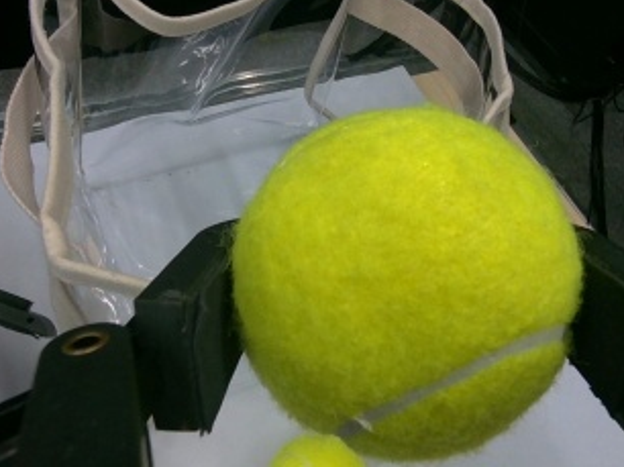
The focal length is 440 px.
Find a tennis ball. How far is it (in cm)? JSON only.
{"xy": [408, 249], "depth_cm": 7.0}
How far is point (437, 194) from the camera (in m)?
0.072
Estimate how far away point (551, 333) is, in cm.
7.5
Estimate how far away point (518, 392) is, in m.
0.073
